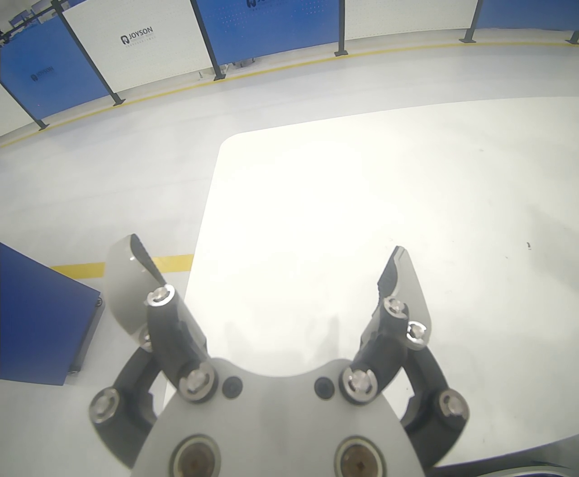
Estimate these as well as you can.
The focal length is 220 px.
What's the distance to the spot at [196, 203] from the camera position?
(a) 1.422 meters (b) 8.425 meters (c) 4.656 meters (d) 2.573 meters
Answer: a
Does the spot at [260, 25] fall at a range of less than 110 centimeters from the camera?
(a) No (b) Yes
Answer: a
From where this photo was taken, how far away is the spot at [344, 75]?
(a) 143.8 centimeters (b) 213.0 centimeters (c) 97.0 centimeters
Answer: b
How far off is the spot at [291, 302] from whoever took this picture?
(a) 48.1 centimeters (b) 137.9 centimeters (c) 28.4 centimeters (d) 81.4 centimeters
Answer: c
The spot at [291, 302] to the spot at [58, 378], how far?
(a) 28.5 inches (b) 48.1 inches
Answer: b
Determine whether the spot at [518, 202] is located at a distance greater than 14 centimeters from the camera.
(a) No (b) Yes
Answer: b
